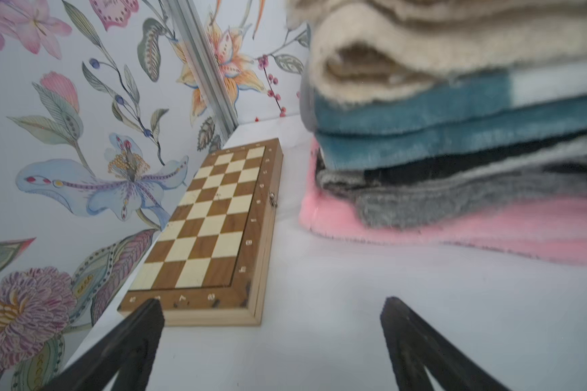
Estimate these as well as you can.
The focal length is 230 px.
What left-right shift would put the TCP in line with the wooden chessboard at [203, 272]? -> left 0.060 metres
How far in the gripper's pointing direction does the wooden chessboard at [203, 272] lie beyond the fingertips? -> roughly 0.079 metres
